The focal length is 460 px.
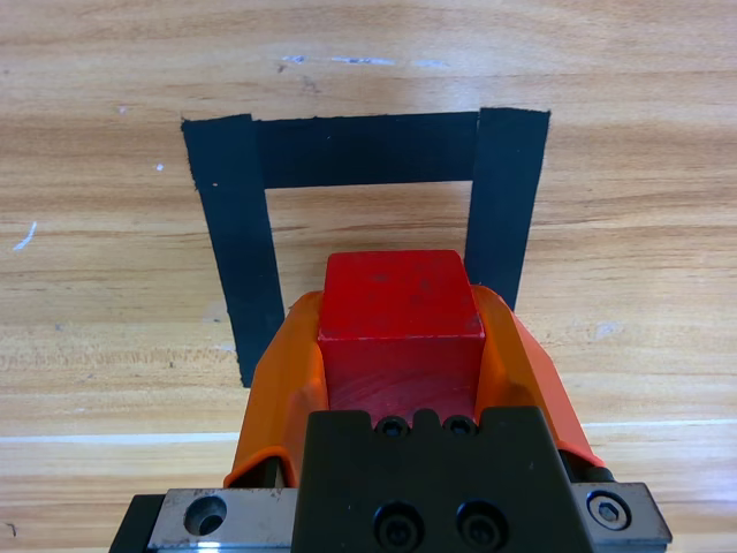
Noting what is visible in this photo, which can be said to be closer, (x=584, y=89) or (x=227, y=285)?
(x=584, y=89)

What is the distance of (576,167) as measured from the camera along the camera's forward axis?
133 millimetres

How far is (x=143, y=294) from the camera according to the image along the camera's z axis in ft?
0.511

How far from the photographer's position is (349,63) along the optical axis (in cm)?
11.8

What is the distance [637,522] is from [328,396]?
73 mm

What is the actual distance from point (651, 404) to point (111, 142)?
0.221 m

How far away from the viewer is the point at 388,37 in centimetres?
11.4

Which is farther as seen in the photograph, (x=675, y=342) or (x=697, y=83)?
(x=675, y=342)

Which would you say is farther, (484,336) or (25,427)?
(25,427)

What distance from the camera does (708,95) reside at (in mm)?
122

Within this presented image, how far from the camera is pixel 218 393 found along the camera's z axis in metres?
0.182

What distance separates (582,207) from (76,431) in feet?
0.715

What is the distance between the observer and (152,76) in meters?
0.119

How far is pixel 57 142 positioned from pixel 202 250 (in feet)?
0.163

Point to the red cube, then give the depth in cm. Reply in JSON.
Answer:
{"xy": [401, 317], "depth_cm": 11.3}

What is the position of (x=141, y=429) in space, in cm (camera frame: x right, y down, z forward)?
(-9.7, 6.4, 19.3)

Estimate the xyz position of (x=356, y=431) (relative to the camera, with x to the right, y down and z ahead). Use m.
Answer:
(-0.002, 0.024, 0.073)

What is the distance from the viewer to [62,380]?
0.178 m

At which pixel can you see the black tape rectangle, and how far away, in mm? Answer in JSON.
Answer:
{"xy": [363, 150], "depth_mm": 130}
